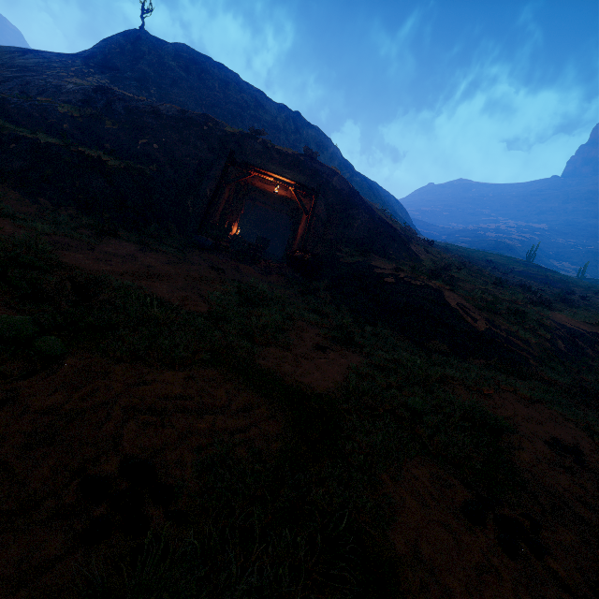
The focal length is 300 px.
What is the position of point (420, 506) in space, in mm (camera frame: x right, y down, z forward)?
(929, 1589, 2295)

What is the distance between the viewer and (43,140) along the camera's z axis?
12461 millimetres

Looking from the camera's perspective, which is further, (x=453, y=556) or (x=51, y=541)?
(x=453, y=556)

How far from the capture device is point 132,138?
17.1 m

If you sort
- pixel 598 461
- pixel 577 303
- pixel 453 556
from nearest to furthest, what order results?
1. pixel 453 556
2. pixel 598 461
3. pixel 577 303

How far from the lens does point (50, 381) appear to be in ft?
7.10

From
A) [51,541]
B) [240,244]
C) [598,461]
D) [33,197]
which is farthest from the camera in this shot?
[240,244]

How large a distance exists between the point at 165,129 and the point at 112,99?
5.33m

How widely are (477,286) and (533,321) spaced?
3.89 meters

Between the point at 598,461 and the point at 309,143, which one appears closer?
the point at 598,461

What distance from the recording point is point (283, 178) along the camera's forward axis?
15.6m

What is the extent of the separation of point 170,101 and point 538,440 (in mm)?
40499

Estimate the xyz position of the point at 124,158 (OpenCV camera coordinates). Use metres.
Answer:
(-8.89, -7.18, 15.26)

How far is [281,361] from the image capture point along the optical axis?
13.8ft

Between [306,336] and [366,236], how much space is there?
13.6 meters

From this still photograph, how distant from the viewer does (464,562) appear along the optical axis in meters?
1.94

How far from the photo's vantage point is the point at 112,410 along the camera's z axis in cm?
209

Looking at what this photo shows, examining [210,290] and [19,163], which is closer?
[210,290]

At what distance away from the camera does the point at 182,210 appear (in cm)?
1614

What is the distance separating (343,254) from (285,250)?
5.11m

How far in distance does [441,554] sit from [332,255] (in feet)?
50.1

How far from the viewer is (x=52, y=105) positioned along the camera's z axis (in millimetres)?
16844

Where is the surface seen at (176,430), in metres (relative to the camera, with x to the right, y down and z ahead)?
(-0.88, 0.93, 2.13)
